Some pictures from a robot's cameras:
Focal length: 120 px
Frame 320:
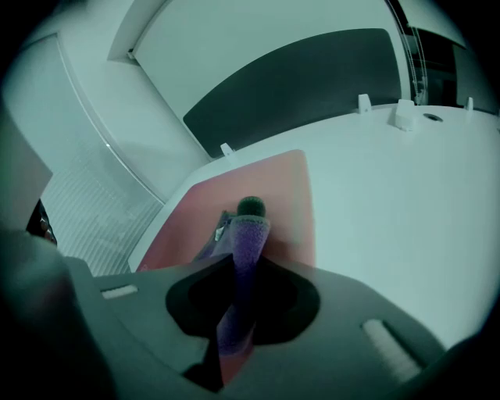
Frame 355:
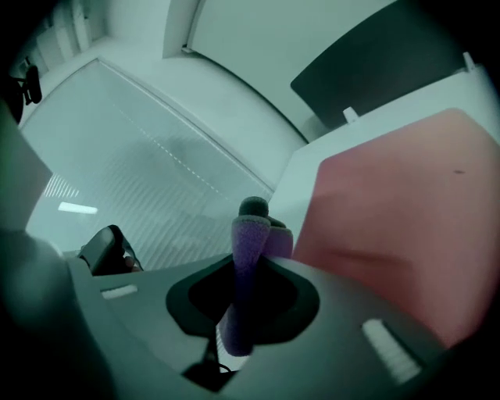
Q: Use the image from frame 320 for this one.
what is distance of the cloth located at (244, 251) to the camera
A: about 90 millimeters
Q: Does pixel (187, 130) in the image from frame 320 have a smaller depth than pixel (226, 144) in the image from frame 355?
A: no
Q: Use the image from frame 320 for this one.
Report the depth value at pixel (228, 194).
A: about 287 millimeters
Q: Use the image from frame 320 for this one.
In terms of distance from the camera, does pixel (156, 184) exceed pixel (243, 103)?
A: yes
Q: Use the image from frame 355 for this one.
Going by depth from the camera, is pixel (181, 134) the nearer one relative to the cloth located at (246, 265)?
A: no
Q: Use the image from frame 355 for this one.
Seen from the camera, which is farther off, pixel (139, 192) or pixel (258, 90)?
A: pixel (258, 90)
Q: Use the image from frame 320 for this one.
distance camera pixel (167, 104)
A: about 591 millimeters
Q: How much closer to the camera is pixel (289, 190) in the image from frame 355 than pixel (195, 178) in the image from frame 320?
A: 120 millimeters
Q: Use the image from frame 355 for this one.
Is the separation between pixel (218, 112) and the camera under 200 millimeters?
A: no
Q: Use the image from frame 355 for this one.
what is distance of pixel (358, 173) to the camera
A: about 220 millimeters
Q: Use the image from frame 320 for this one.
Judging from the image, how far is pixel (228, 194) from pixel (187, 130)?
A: about 759 millimeters
